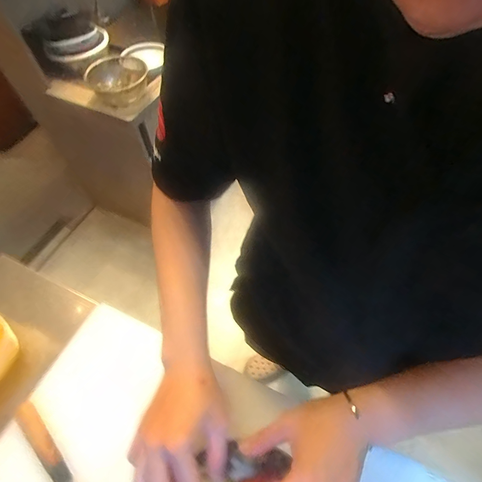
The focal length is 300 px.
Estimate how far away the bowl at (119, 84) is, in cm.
110.1
